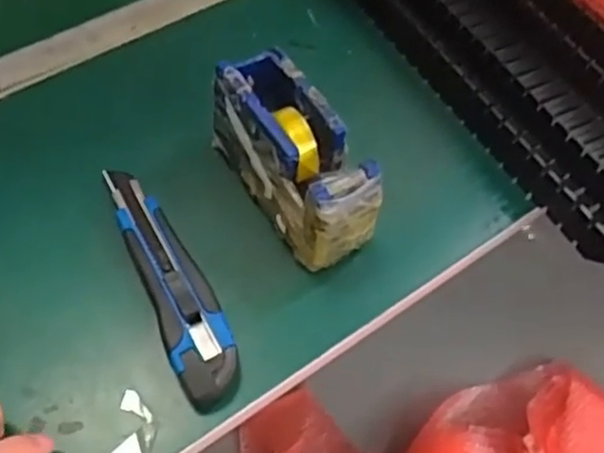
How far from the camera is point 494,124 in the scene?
499 mm

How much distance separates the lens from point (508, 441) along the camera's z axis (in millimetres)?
1105

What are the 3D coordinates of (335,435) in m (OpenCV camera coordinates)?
(0.053, 0.337, 1.097)

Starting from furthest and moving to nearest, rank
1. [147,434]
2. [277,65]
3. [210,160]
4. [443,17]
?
1. [443,17]
2. [210,160]
3. [277,65]
4. [147,434]

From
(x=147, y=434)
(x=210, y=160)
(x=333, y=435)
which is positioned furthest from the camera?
(x=333, y=435)

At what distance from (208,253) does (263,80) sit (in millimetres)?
119

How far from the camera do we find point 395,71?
1.811 feet

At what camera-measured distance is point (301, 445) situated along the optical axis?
1081 millimetres

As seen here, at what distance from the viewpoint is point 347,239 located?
0.429 metres

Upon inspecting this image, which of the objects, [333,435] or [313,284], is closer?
[313,284]

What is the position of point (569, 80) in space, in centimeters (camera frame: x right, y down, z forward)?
(21.4, -11.7, 55.5)

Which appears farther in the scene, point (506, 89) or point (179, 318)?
point (506, 89)

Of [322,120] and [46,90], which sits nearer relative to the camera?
[322,120]

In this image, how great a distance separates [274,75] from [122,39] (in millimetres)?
176

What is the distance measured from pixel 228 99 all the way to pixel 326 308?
0.149 meters

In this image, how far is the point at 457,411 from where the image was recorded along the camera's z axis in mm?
1129

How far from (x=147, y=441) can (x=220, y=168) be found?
0.195m

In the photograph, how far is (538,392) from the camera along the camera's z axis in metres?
1.162

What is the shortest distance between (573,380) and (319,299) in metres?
0.860

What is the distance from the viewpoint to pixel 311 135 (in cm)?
41.0

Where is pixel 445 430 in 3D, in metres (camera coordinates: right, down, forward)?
(0.230, 0.327, 1.102)

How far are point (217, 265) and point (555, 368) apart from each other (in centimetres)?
91.3

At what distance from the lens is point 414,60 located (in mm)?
552
